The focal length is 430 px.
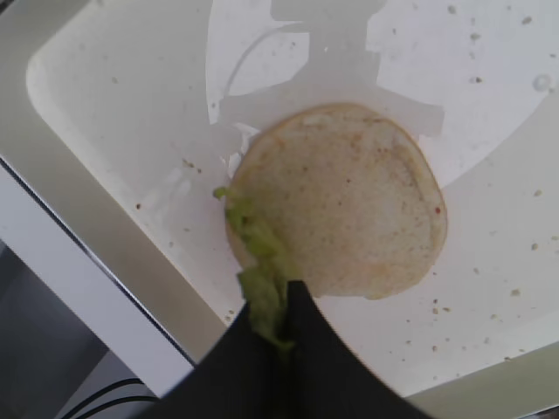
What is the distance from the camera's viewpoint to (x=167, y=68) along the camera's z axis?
6.64 inches

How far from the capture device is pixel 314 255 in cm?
18.2

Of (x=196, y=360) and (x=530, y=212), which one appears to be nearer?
(x=530, y=212)

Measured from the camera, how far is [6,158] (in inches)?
6.60

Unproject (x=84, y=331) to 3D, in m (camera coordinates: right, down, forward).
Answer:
(-0.200, 0.137, 0.436)

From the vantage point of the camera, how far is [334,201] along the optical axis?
171 mm

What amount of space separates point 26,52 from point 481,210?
19.5cm

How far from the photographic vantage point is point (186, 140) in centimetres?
18.0

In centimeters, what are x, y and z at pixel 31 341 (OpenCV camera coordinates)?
(-22.8, 13.2, 39.0)

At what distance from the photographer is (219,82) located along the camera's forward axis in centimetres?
16.8

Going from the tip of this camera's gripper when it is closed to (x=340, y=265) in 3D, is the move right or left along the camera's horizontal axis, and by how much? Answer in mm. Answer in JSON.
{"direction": "right", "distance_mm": 25}

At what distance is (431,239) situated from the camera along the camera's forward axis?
0.17 meters

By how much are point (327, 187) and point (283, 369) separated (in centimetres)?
8.0

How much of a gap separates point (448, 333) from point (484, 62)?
126mm

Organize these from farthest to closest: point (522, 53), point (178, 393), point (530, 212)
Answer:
1. point (530, 212)
2. point (522, 53)
3. point (178, 393)

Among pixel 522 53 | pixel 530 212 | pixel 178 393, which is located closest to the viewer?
pixel 178 393

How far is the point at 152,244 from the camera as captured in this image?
0.20 m

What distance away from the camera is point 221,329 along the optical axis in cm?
21.9

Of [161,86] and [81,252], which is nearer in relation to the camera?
[161,86]

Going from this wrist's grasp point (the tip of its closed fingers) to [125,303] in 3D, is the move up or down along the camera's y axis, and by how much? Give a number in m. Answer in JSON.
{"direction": "down", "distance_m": 0.024}

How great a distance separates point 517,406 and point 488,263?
7.0 cm

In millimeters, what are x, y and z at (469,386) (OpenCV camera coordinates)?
(93, 95, 214)

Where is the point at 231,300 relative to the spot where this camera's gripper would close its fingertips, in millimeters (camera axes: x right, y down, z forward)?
(-25, 19, 95)

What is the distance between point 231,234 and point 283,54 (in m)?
0.08

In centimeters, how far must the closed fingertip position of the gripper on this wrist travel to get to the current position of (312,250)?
6.4

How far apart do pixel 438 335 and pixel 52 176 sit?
0.19 meters
